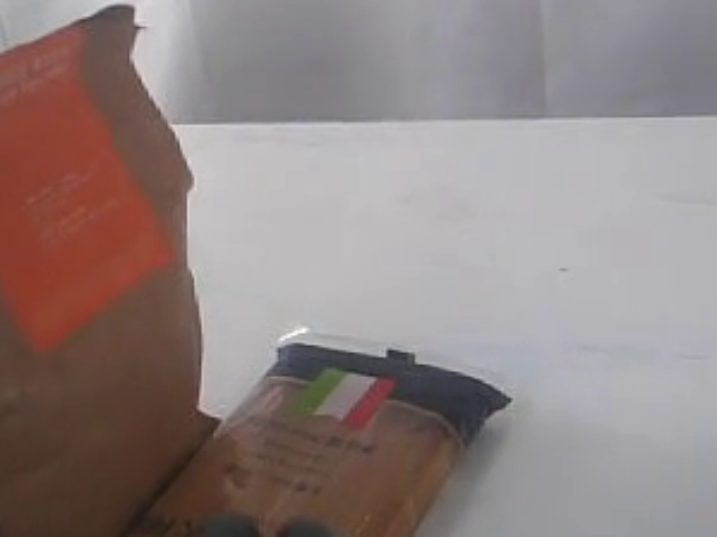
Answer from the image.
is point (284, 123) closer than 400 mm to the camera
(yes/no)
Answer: no
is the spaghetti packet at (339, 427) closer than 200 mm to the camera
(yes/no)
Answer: no
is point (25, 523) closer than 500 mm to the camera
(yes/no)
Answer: yes
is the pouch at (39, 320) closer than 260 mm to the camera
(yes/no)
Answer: no
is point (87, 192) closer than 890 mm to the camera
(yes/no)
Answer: yes
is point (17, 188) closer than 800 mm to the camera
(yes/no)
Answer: yes
